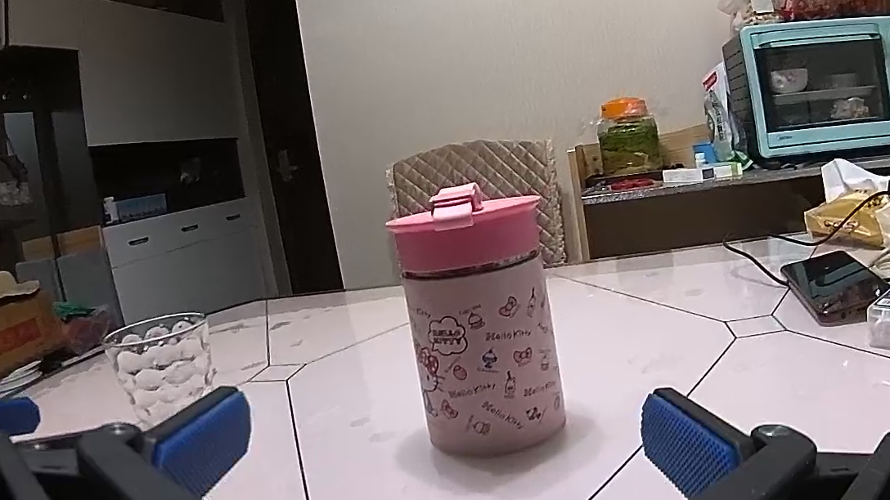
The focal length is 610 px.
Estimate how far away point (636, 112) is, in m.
1.393
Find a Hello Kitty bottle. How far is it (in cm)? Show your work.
Location: (471, 257)
Edge pixels: (458, 187), (511, 451)
Size in the image = sqrt((511 - 458)^2 + (451 - 187)^2) = 269 px
Physical size ≈ 15.5 cm
Depth = focal length * physical size / size in the image = 610 * 15.5 / 269 = 35.1 cm
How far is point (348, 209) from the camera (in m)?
1.797
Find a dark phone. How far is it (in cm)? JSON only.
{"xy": [830, 283], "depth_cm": 47.7}
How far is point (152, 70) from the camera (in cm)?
273.8
